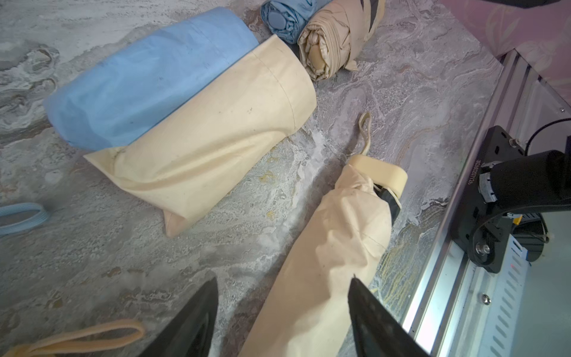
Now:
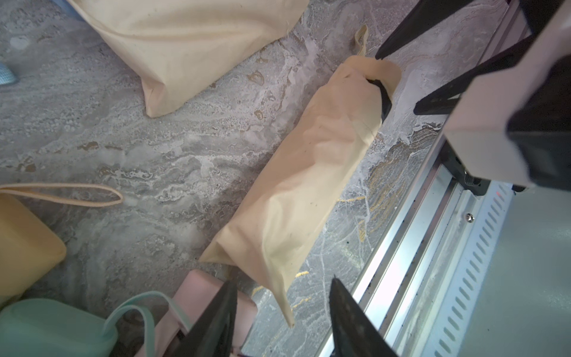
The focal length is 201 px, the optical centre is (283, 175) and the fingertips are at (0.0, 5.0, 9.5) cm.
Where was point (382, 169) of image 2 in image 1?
[393, 255]
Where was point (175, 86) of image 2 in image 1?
[193, 214]
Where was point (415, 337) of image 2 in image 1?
out of view
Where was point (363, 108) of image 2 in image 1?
[373, 225]
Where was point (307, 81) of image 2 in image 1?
[316, 173]
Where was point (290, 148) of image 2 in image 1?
[303, 263]
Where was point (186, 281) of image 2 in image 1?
out of view
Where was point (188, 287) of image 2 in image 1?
out of view
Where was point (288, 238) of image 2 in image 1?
out of view
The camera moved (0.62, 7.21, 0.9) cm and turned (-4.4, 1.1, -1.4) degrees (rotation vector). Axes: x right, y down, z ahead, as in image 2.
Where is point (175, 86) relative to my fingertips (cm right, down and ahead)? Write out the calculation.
Match in image 1: (193, 214)
Lens distortion: small
Corrected for the turn = (193, 214) rotated by (4.4, -1.1, 1.4) degrees = (189, 196)
Parallax in y = 196 − 86 = 110 px
Pixels from centre = 196 − 175 = 21 px
Depth = (focal length × move down − pixels from centre × move ahead) / parallax = (201 × 7.21 − 21 × 0.9) / 110 = (1449.21 − 18.9) / 110 = 1430.31 / 110 = 13.0 cm
Right of the camera ≈ -7.0 cm
Down from the camera ≈ -5.4 cm
From the fingertips = (right, down, depth) − fingertips = (-7.0, -5.4, 13.0) − (0.0, 5.0, 9.5) = (-7.0, -10.4, 3.5) cm
Between the fingers? no
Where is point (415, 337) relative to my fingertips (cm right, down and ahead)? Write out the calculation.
Match in image 1: out of view, so can't triangulate
Depth ≈ 19.0 cm
Right of the camera ≈ 12.6 cm
Down from the camera ≈ 14.4 cm
From the fingertips = (right, down, depth) − fingertips = (12.6, 14.4, 19.0) − (0.0, 5.0, 9.5) = (12.6, 9.4, 9.5) cm
Between the fingers? no
